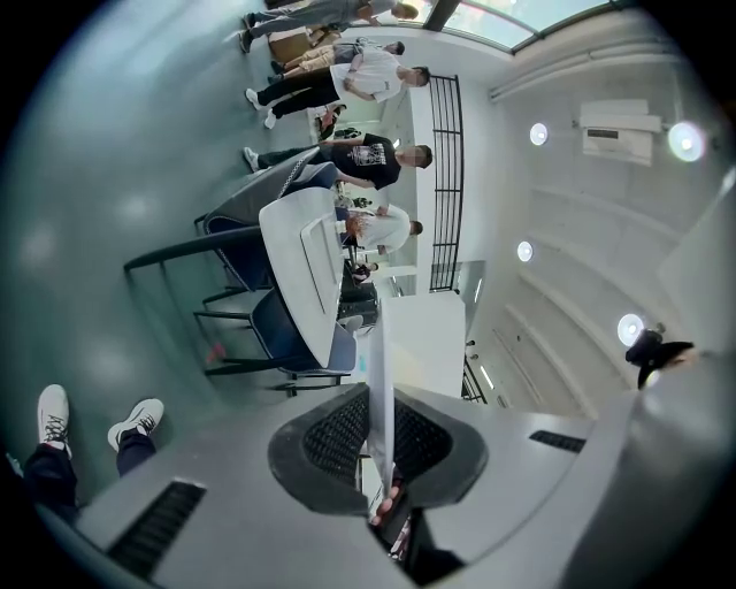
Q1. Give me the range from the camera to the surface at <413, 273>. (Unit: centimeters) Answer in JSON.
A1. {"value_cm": 484.2}

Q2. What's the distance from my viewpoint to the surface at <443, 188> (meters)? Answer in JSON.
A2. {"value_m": 3.735}

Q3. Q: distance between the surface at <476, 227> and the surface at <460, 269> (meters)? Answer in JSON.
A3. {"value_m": 1.406}

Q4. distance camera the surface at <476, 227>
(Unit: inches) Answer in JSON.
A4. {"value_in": 164.1}

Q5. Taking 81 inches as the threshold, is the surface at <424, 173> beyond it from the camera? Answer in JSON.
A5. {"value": true}

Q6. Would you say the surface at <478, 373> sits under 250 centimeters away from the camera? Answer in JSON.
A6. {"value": false}

